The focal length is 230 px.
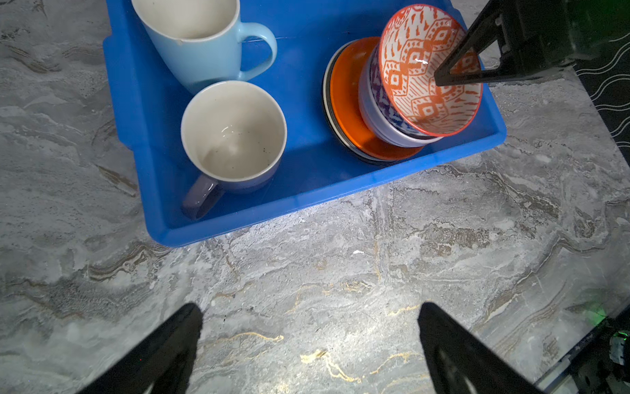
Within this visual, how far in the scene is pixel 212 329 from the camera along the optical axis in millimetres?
246

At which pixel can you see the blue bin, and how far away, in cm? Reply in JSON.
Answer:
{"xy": [307, 201], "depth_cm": 19.1}

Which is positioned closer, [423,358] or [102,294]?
[102,294]

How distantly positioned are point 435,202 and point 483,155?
4.95 inches

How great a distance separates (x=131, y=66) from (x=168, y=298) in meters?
0.205

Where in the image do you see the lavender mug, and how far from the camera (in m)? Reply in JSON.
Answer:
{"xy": [233, 131], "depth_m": 0.262}

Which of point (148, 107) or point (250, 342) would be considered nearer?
point (148, 107)

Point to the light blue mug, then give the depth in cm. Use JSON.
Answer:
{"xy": [187, 52], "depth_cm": 18.5}

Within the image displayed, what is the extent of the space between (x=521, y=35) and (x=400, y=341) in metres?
0.305

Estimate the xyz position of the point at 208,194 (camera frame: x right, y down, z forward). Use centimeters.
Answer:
(-9.0, -0.2, 19.3)

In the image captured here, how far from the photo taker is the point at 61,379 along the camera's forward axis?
0.212 m

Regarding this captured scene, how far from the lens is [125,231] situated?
241mm

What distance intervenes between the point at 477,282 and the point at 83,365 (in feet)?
1.497

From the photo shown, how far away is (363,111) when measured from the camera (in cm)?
25.2

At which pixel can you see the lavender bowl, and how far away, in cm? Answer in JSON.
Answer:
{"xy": [379, 128], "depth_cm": 24.2}

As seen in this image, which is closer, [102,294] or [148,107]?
[148,107]

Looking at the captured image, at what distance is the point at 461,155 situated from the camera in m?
0.240

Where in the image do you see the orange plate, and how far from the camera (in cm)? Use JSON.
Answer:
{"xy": [347, 98], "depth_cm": 27.3}

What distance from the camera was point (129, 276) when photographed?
23.6 centimetres

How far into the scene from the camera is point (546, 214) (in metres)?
0.382

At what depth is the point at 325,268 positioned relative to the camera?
28.4 cm

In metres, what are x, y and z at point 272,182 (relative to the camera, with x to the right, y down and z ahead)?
(-0.052, -0.017, 0.279)
